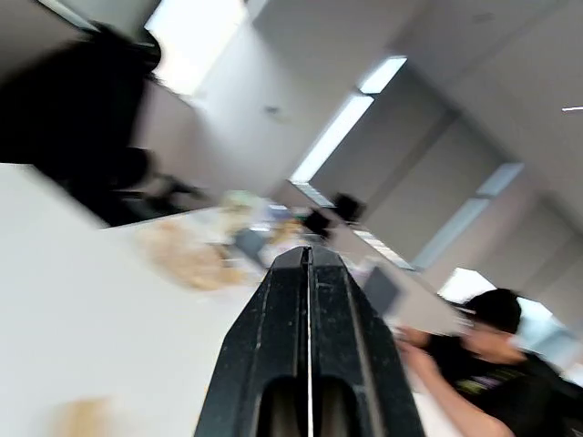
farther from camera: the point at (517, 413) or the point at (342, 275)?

The point at (517, 413)

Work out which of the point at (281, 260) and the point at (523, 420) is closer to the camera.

The point at (281, 260)

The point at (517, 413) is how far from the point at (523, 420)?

Around 2.2 cm

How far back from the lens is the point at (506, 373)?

Around 96.9 cm

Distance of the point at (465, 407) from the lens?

Around 86.4 cm

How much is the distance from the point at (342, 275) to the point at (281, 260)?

Around 2.1 cm

